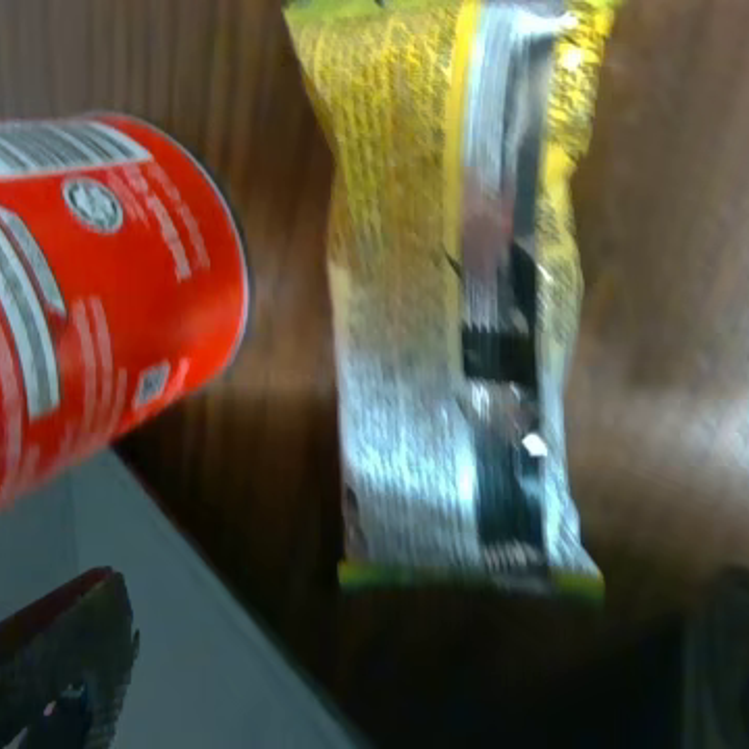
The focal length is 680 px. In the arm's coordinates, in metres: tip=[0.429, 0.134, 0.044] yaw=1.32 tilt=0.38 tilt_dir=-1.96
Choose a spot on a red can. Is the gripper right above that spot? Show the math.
Red can: pixel (1, 273)
Where the gripper would land: (475, 498)
Offset right in the image ≈ -0.061 m
Offset up in the image ≈ 0.044 m
Image right, in the arm's axes = (cos(yaw), sin(yaw)) = (cos(1.32), sin(1.32)) = (0.248, 0.969)
Image up, in the arm's axes = (-sin(yaw), cos(yaw)) = (-0.969, 0.248)
Move = offset right × image right + offset up × image up = -0.061 × (0.248, 0.969) + 0.044 × (-0.969, 0.248) = (-0.058, -0.048) m
New position = tip + move = (0.429, 0.134) + (-0.058, -0.048) = (0.371, 0.086) m
Length of the move = √((-0.058)² + (-0.048)²) = 0.075 m
Lined up (within 0.02 m)? 0.075 ≥ 0.02, so no
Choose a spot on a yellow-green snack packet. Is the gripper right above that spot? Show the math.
Yellow-green snack packet: pixel (452, 82)
Where the gripper would land: (475, 498)
Offset right in the image ≈ -0.005 m
Offset up in the image ≈ 0.070 m
Image right, in the arm's axes = (cos(yaw), sin(yaw)) = (cos(1.32), sin(1.32)) = (0.248, 0.969)
Image up, in the arm's axes = (-sin(yaw), cos(yaw)) = (-0.969, 0.248)
Move = offset right × image right + offset up × image up = -0.005 × (0.248, 0.969) + 0.070 × (-0.969, 0.248) = (-0.069, 0.013) m
New position = tip + move = (0.429, 0.134) + (-0.069, 0.013) = (0.360, 0.147) m
Length of the move = √((-0.069)² + 0.013²) = 0.070 m
Lined up (within 0.02 m)? 0.070 ≥ 0.02, so no
